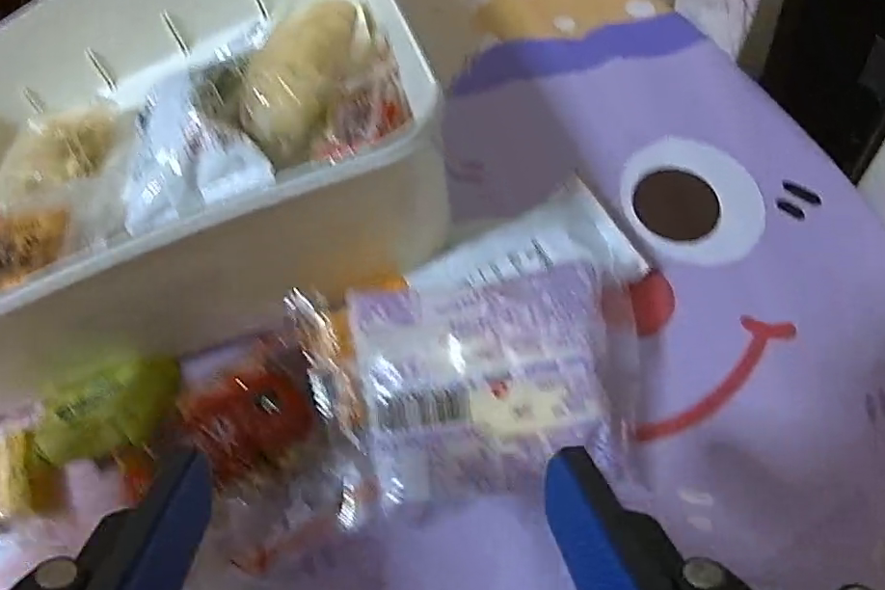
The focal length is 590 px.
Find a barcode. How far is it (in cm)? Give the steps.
Pixel: (405, 412)
Endpoints: (375, 416), (469, 402)
Size in pixels = √((469 − 375)² + (416 − 402)²) = 95 px
Real size ≈ 2.8 cm
Distance from the camera = focal length × real size / size in pixels = 590 × 2.8 / 95 = 17.4 cm
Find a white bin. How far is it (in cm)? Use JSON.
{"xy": [201, 281], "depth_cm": 19.5}
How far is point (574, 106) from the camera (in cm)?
26.2
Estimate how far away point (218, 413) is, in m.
0.20
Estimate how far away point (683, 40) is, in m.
0.27
